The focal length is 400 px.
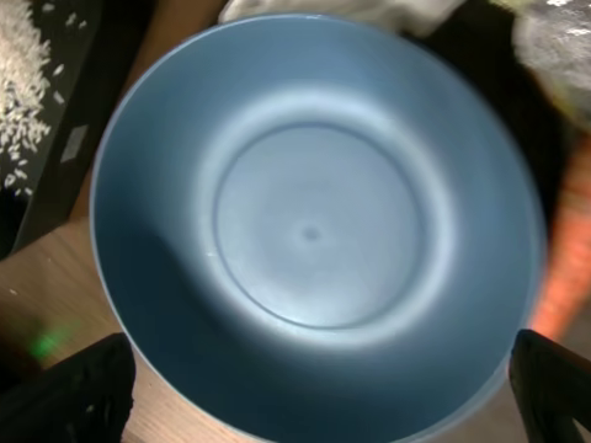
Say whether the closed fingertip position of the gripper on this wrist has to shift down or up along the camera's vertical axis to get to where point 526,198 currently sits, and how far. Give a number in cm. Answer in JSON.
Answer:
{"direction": "up", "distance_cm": 4.3}

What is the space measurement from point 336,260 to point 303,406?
8.1cm

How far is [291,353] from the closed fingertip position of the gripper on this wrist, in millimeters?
150

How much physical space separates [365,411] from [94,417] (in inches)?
6.10

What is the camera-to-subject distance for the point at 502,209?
159 millimetres

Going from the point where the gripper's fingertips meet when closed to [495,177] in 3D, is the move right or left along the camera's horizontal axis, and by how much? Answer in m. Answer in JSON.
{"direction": "right", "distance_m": 0.076}

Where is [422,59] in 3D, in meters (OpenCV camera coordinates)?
(0.046, -0.058, 0.140)

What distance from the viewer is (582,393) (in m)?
0.068

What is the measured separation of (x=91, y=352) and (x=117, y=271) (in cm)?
13.7

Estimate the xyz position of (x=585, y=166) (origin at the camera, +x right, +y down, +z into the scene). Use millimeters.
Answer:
(116, -22, 154)

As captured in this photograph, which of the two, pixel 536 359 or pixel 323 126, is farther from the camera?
pixel 323 126

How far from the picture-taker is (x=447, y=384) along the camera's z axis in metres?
0.185

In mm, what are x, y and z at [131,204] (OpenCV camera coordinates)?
(-84, -9, 209)

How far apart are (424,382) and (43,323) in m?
0.273

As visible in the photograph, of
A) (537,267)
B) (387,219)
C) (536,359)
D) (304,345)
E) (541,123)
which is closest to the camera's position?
(536,359)

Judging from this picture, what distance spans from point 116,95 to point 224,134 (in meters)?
0.069

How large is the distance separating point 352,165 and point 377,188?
0.017m

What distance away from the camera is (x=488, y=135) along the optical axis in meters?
0.145

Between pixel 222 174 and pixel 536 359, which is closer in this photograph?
pixel 536 359

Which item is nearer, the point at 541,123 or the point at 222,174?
the point at 541,123

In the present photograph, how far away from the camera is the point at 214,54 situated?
6.71 inches

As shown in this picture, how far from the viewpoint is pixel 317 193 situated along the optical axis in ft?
0.697

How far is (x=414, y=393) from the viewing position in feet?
0.643

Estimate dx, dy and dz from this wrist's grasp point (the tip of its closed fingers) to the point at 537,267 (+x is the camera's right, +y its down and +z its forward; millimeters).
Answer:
(87, -17, 51)

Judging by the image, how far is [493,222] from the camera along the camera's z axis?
168mm

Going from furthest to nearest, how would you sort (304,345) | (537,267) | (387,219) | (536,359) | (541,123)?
(304,345) > (387,219) > (541,123) > (537,267) > (536,359)

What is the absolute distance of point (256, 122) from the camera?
21.0cm
